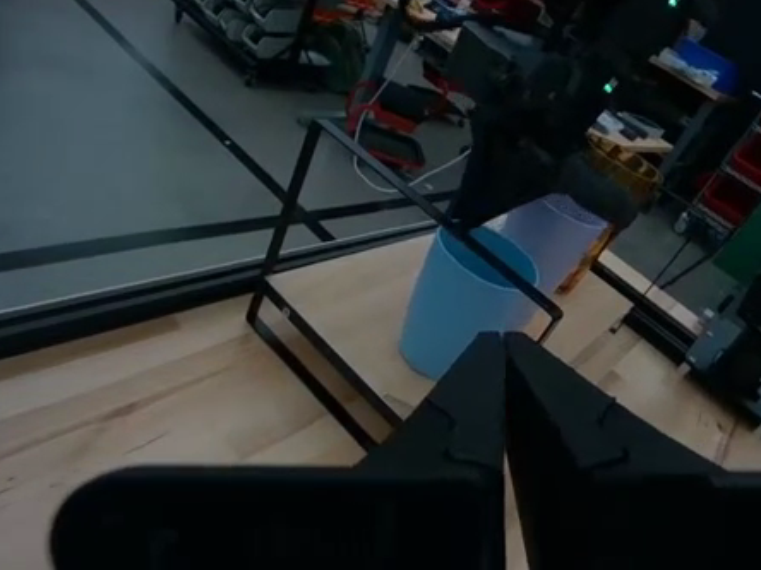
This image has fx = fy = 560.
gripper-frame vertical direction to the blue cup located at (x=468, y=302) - down
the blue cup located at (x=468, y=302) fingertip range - 25.0cm
